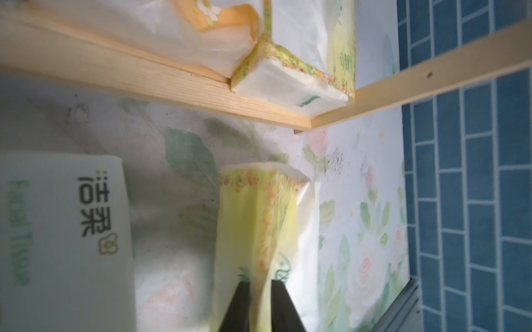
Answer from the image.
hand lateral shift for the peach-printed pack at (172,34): left: 4 centimetres
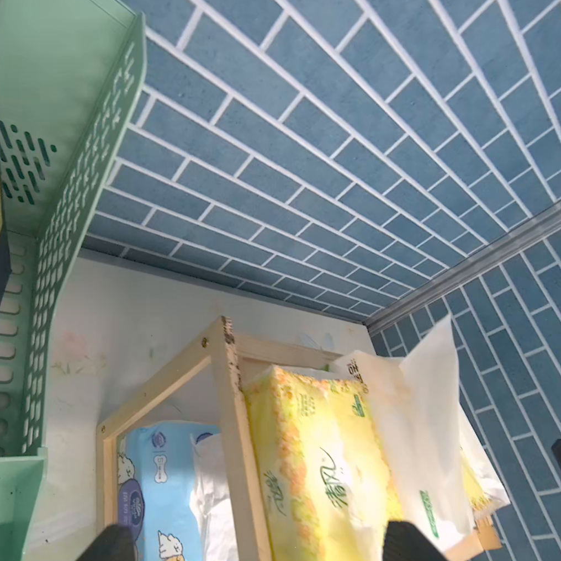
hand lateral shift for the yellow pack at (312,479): right: 3 centimetres
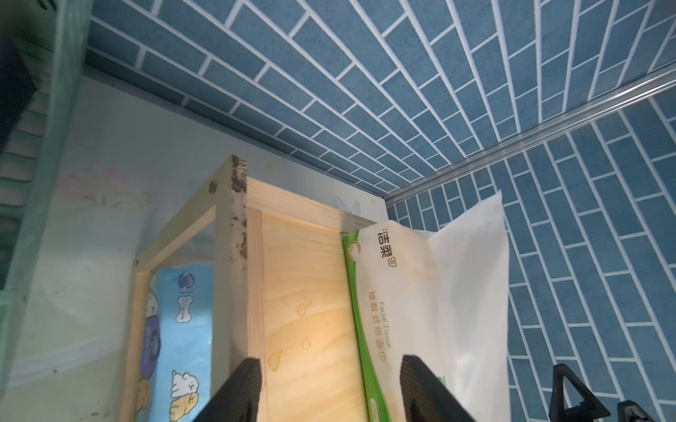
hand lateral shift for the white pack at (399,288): right: 5 centimetres
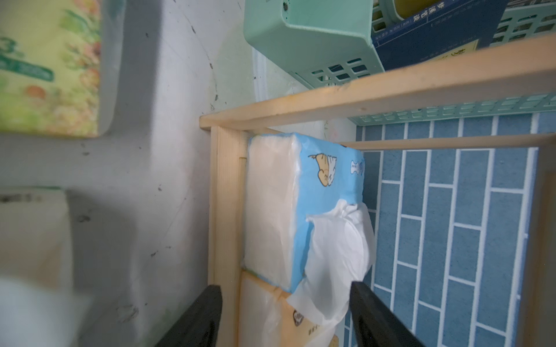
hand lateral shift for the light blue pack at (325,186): right: 3 centimetres
